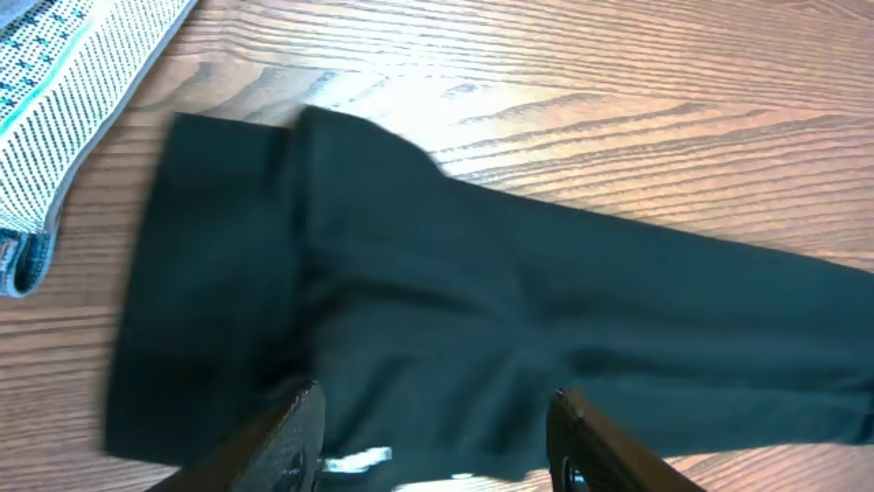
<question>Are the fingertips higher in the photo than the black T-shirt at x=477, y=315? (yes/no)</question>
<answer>No</answer>
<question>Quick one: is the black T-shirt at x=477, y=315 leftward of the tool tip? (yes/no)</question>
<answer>No</answer>
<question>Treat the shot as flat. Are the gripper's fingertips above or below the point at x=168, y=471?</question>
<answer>Above</answer>
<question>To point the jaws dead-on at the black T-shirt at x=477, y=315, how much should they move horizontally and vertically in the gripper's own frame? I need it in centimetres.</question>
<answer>2.5 cm to the right and 9.2 cm down</answer>
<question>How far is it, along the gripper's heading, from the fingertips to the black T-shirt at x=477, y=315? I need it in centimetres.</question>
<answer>16.5 cm</answer>
